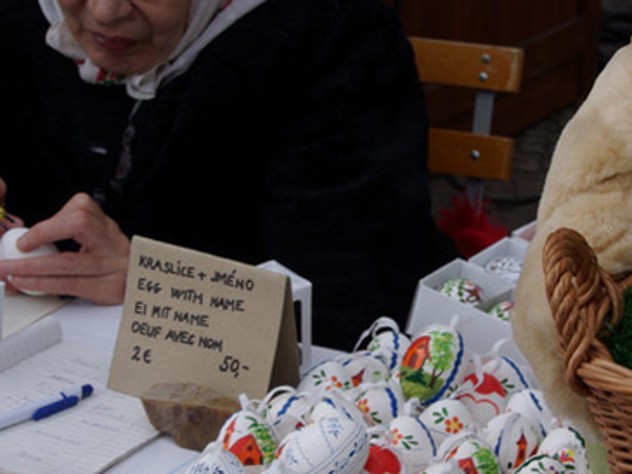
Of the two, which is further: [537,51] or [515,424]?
[537,51]

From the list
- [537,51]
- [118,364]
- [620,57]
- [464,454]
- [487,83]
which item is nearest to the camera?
[620,57]

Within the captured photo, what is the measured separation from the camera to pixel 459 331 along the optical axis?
184 centimetres

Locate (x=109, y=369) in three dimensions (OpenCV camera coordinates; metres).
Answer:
(-0.26, 0.17, 1.78)

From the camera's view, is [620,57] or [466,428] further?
[466,428]

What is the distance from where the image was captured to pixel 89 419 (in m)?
1.68

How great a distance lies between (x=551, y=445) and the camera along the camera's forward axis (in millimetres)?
1496

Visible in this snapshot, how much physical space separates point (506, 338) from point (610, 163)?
2.05ft

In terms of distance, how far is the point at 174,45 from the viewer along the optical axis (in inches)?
91.8

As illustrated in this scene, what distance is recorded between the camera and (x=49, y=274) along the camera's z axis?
6.51 feet

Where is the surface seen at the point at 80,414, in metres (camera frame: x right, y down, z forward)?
(-0.28, 0.21, 1.69)

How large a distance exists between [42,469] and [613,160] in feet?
2.43

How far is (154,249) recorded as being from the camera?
5.56 feet

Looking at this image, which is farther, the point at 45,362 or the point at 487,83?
the point at 487,83

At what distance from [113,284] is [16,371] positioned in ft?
0.80

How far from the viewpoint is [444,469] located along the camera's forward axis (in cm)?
143

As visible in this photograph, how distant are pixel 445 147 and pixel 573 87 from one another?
3076 millimetres

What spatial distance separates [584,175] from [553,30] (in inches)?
174

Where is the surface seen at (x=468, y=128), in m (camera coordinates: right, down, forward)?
(0.56, -0.39, 5.15)

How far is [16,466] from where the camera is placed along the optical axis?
1.56 meters

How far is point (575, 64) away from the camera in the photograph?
5701 mm

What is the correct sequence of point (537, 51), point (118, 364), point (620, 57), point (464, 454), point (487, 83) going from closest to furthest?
point (620, 57)
point (464, 454)
point (118, 364)
point (487, 83)
point (537, 51)

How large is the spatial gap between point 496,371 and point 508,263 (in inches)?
18.4
